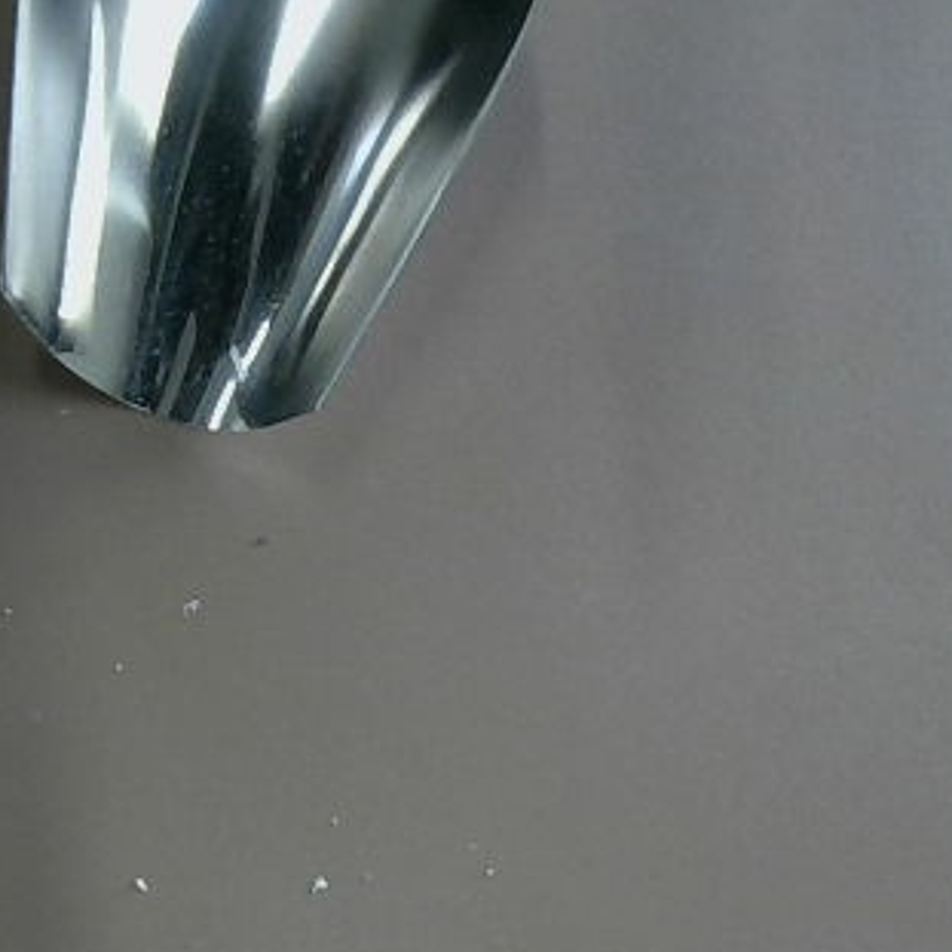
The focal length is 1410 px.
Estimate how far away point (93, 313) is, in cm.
28.6
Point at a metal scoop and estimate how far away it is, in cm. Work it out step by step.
Location: (255, 133)
Edges: (7, 132), (462, 155)
Size in the image = √((462 - 7)² + (155 - 132)²) = 456 px
Real size ≈ 8.8 cm
Distance from the camera = focal length × real size / size in the image = 1410 × 8.8 / 456 = 27.2 cm
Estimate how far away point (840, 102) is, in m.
0.309
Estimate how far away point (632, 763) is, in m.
0.316
